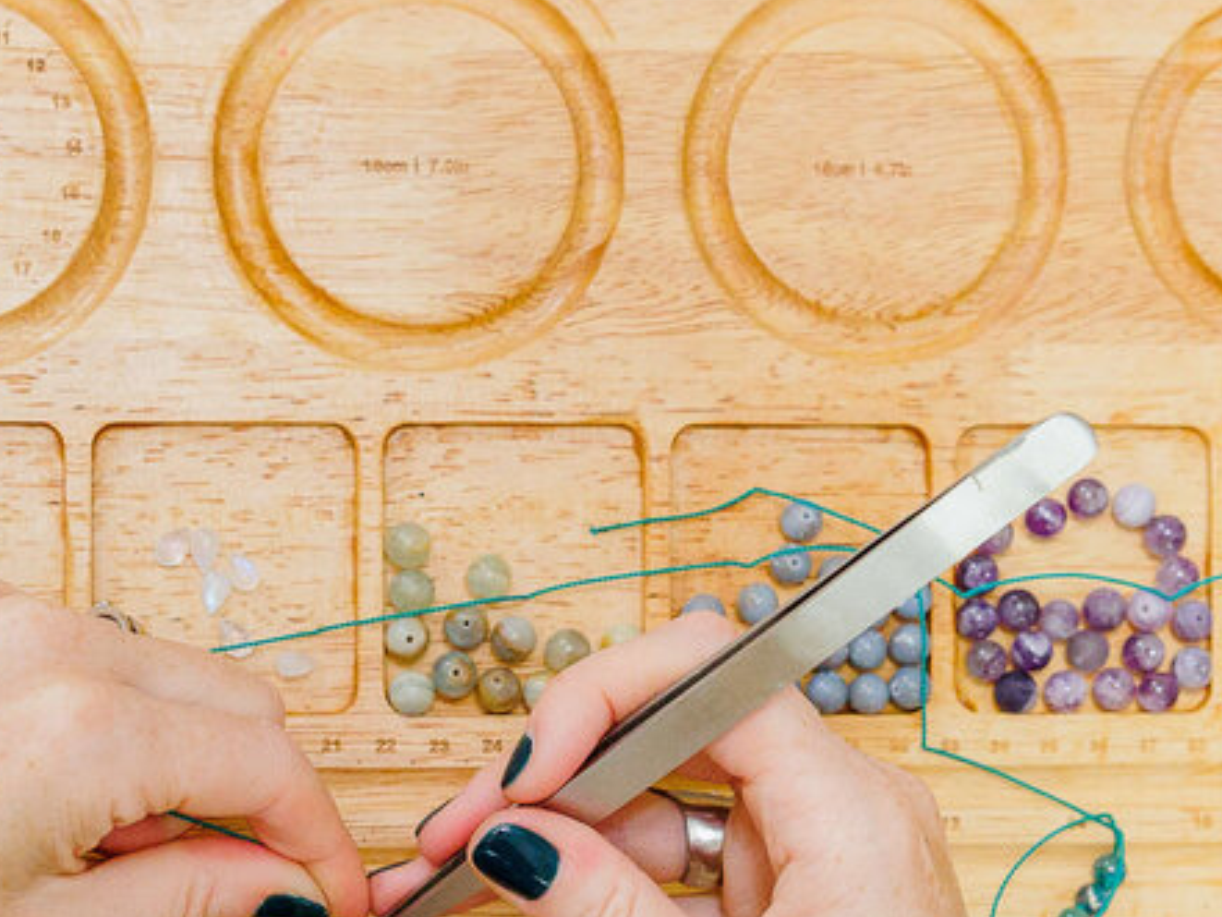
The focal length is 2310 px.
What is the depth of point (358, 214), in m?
0.412
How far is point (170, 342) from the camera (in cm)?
40.9
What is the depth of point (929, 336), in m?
0.417
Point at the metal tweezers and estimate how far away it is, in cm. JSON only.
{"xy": [782, 652], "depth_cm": 34.2}
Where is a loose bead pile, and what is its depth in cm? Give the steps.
Location: (1095, 624)
Edge pixels: (954, 624), (1212, 605)
Size in pixels = √((1212 − 954)² + (624 − 605)²) = 259 px
Actual size ≈ 4.7 cm
Distance from the camera = focal length × actual size / size in pixels = 2310 × 4.7 / 259 = 41.9 cm
